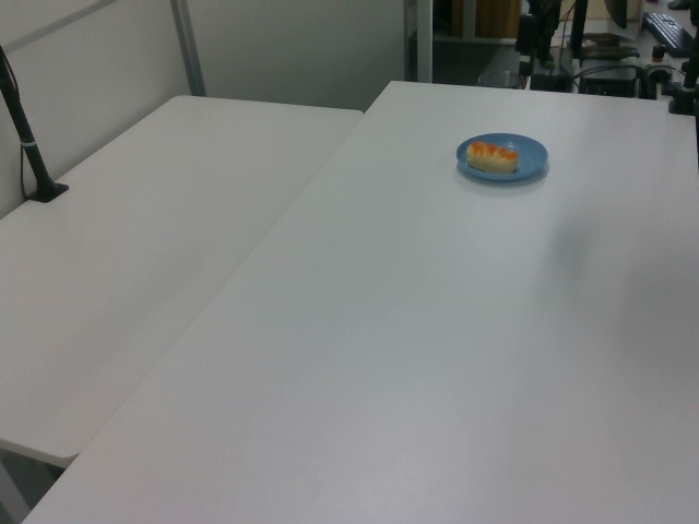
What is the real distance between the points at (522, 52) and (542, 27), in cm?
5.3
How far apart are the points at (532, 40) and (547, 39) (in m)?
0.118
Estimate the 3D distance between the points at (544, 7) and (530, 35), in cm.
5.8
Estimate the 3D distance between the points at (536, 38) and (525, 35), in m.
0.032
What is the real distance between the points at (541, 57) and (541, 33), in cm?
10.6
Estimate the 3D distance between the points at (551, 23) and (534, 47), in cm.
7.6
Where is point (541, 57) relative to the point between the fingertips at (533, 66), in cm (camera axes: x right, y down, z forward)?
2.2, -2.4, 3.0
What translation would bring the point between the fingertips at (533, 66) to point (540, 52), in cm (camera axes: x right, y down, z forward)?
1.9, -3.1, 2.7
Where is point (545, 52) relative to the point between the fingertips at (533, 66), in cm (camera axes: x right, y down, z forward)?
2.7, -2.9, 2.2
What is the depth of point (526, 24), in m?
1.054
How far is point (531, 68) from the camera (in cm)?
110.8
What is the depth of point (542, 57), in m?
1.183
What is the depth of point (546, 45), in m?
1.168
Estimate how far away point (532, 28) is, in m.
1.053
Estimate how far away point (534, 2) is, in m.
1.061
